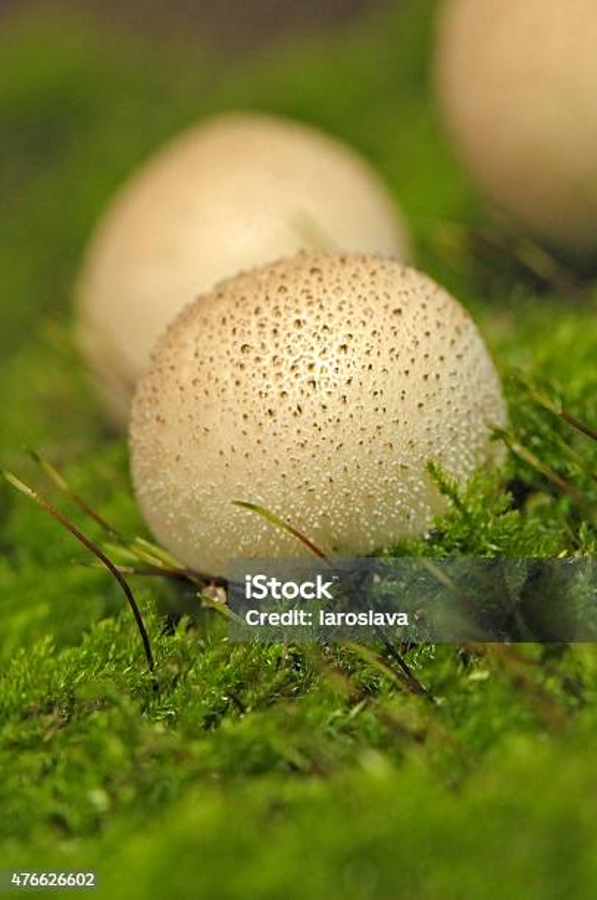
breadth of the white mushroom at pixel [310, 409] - 30 millimetres
